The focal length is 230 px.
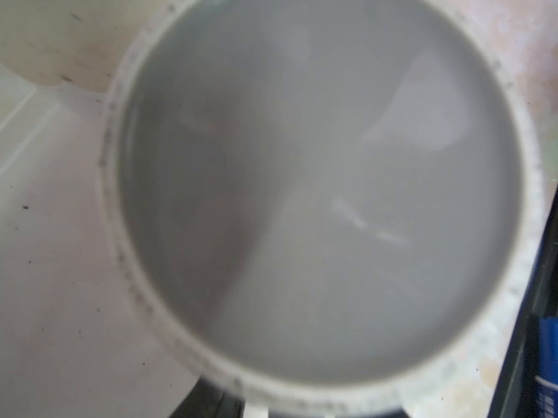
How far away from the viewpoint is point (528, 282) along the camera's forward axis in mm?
158

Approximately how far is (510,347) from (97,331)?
0.833 feet

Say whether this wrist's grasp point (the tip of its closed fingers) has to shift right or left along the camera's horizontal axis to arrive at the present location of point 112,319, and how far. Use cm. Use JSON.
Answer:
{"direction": "left", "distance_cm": 9.6}

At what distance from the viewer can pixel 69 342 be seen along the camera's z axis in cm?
13.4

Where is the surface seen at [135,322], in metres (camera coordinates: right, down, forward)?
(-0.080, 0.060, 0.138)

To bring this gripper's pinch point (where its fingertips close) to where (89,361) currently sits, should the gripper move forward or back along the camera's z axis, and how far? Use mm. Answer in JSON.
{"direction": "forward", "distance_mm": 38}

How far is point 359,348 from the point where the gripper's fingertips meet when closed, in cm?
5.3

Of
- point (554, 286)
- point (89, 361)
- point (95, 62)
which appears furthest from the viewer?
point (554, 286)

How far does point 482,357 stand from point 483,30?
0.775 ft

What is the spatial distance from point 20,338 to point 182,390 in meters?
0.09

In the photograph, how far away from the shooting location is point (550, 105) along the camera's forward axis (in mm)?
179

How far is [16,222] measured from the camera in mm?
140

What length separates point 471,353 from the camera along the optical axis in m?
0.15

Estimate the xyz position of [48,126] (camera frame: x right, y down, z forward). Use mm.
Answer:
(-142, -48, 148)

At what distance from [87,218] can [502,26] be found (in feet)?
1.12

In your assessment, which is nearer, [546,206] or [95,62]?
[95,62]

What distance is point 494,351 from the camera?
15.1cm

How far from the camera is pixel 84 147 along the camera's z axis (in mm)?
148

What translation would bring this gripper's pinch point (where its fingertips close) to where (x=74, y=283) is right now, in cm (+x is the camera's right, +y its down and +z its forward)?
(-11.8, -0.8, 4.2)

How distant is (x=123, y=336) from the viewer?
5.37 inches

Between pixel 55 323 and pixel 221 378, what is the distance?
0.13 meters

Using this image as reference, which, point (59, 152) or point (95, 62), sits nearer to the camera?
point (95, 62)

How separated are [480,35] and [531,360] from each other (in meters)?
0.23

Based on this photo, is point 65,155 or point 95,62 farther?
point 65,155

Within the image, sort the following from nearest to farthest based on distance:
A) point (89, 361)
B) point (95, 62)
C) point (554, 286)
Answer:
point (95, 62) → point (89, 361) → point (554, 286)

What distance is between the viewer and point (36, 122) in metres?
0.15

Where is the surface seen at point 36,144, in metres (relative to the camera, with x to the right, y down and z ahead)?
(-0.147, -0.037, 0.146)
